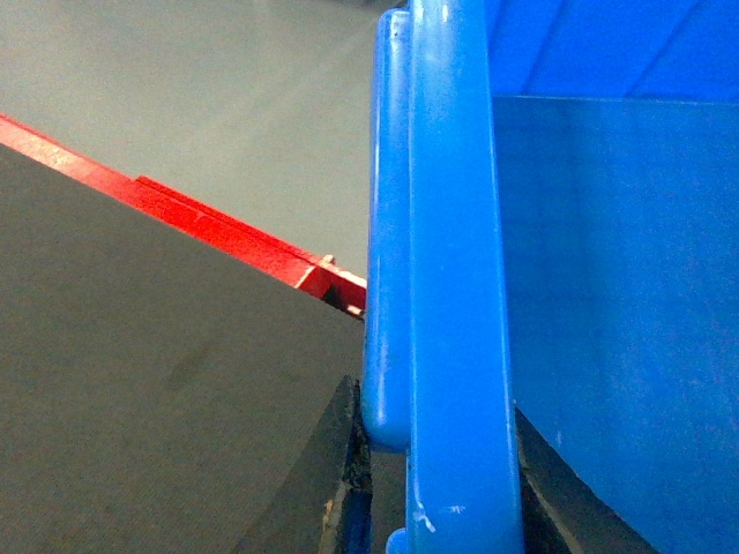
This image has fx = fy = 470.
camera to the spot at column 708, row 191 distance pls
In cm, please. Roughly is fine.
It's about 27 centimeters away.

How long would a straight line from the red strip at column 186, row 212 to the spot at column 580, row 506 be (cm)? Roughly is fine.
I get 46 centimeters.

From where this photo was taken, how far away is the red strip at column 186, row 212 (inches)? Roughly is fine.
Maybe 18 inches.

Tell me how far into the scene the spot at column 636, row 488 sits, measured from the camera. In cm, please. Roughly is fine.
It's about 21 centimeters away.

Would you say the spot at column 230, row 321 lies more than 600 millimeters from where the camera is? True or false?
False

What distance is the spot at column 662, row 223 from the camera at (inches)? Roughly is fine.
10 inches from the camera.

